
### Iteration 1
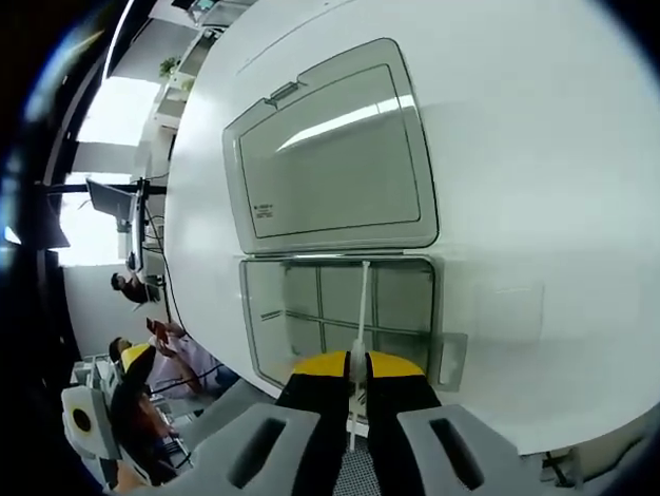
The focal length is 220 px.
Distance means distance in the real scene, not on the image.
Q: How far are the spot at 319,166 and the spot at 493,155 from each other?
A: 11.9 centimetres

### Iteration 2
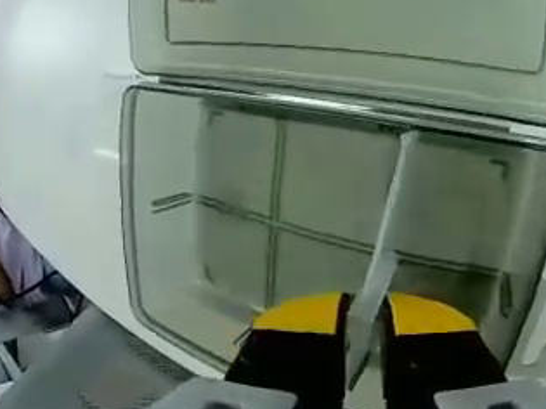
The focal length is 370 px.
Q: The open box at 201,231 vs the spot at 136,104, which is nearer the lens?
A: the spot at 136,104

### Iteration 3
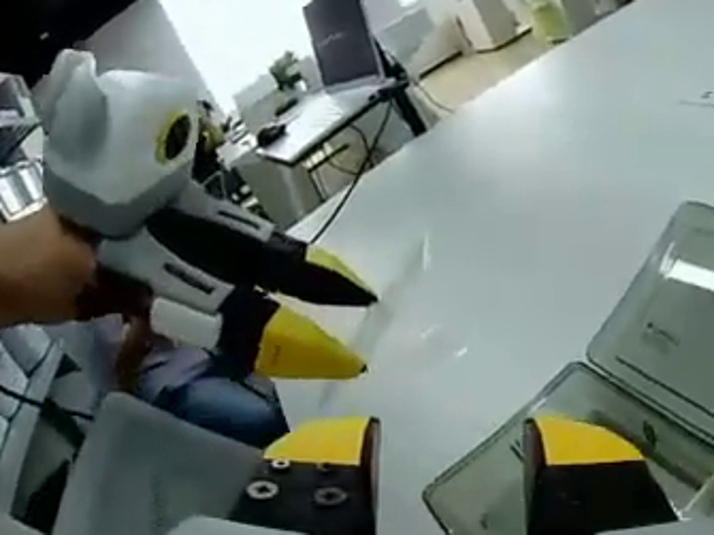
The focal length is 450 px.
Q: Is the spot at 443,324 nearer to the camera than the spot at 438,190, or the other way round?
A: the spot at 443,324

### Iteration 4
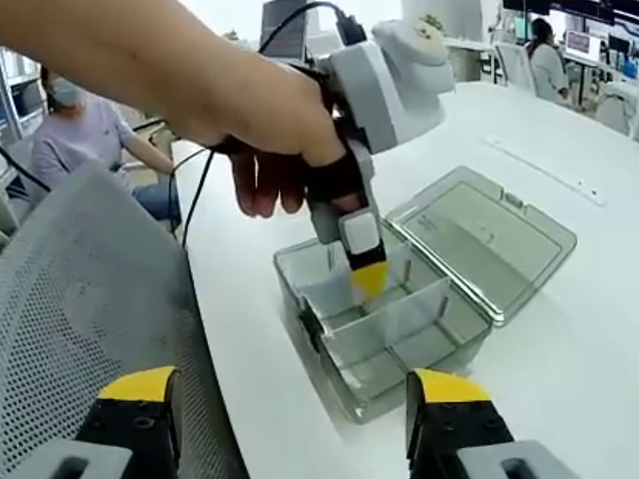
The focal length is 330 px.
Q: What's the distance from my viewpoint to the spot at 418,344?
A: 25.4 centimetres
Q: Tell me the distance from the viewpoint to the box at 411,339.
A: 25.8 centimetres

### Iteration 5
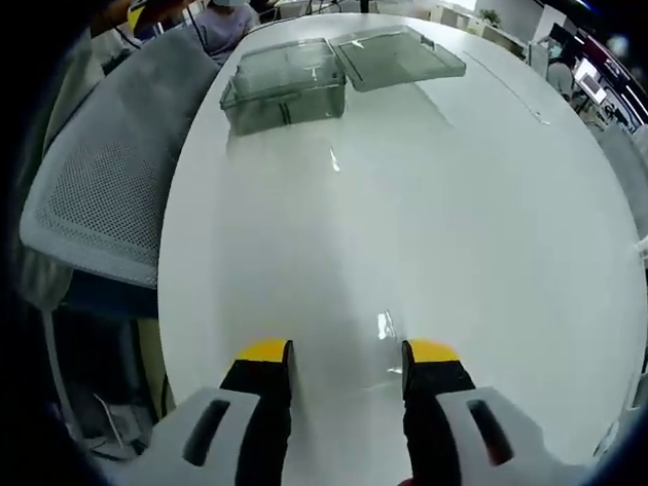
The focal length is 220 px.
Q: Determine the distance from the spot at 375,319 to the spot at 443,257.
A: 6.5 centimetres
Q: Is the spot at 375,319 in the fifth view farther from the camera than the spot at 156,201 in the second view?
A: no
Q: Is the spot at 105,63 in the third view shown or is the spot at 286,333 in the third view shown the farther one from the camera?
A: the spot at 105,63 in the third view shown
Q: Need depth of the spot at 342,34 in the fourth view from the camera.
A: 17.5 centimetres
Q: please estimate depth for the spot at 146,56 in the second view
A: 13.9 centimetres
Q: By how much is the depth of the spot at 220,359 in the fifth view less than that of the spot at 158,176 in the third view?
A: 7.0 centimetres
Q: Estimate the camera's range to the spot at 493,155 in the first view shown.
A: 11.0 centimetres
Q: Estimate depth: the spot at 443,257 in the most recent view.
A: 13.6 centimetres
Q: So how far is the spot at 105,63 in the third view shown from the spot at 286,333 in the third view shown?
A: 430.7 centimetres
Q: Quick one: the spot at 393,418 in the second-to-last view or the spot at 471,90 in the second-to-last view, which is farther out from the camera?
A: the spot at 471,90 in the second-to-last view
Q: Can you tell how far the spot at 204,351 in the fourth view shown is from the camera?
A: 27.6 centimetres
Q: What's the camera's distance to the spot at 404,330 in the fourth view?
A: 25.3 centimetres
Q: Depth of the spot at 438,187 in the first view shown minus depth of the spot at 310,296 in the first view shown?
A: -6.6 centimetres
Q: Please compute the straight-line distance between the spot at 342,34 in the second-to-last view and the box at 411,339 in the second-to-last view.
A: 23.6 centimetres
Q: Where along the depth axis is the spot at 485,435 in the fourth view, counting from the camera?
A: 6.8 centimetres
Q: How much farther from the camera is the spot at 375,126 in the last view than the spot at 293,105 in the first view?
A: 5.8 centimetres
